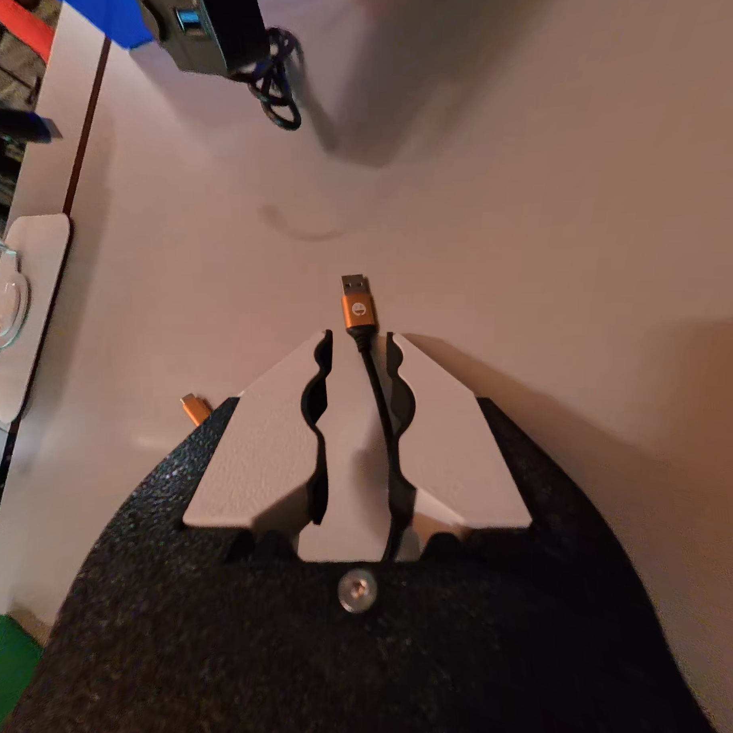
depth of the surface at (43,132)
130 mm
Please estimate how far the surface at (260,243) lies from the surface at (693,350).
219 mm
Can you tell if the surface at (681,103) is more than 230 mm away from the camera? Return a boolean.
false
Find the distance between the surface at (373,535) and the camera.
150 mm
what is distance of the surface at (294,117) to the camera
199 mm
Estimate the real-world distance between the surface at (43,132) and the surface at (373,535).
221 mm
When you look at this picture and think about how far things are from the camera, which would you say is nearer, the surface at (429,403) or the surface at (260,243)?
the surface at (429,403)
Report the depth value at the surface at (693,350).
112 mm
